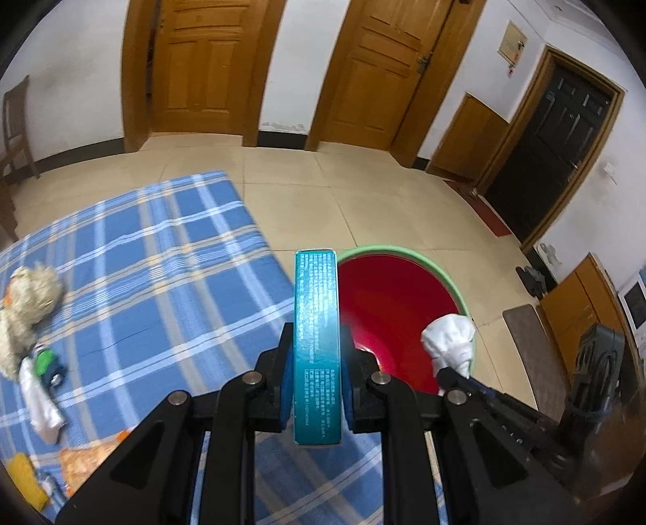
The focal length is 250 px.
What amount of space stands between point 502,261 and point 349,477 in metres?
1.905

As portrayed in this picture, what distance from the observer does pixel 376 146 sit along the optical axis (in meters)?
2.041

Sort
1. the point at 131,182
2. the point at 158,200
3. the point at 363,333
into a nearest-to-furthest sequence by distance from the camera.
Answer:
1. the point at 158,200
2. the point at 363,333
3. the point at 131,182

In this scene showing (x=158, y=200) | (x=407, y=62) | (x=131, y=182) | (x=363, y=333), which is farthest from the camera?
(x=407, y=62)

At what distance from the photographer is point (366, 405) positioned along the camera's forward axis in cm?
6.8

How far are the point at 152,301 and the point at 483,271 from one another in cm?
163.8

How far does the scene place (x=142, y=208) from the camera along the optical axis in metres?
0.252

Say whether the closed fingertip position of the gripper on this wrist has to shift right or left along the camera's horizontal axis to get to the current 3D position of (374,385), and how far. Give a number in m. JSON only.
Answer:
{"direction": "right", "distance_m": 0.018}

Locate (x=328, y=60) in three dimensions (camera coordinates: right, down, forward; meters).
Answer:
(0.050, -1.286, 1.155)

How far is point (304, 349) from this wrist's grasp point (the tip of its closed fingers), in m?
0.033

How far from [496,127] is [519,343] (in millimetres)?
1976

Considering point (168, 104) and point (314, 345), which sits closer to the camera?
point (314, 345)

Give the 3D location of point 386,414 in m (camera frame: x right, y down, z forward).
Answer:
(0.019, 0.044, 0.062)

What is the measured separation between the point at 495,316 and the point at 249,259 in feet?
4.476

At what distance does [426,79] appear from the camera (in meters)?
1.478

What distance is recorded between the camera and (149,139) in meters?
1.382

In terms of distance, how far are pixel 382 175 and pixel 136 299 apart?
182.1 centimetres

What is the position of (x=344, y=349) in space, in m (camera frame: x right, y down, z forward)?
(0.010, 0.034, 0.099)

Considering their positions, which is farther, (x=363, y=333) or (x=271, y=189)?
(x=271, y=189)

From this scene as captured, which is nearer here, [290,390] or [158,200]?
[290,390]

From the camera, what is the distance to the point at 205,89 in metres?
1.293

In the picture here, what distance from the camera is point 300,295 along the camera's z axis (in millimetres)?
110

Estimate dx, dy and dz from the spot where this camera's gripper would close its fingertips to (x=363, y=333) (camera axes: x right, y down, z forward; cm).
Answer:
(8.7, 10.1, 35.7)

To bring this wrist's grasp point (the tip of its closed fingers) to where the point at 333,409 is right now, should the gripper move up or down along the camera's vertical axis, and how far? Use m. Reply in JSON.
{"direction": "down", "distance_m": 0.021}

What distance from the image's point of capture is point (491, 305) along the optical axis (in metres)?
1.138

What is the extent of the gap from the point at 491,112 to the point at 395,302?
7.675ft

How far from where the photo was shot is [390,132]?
195.4 centimetres
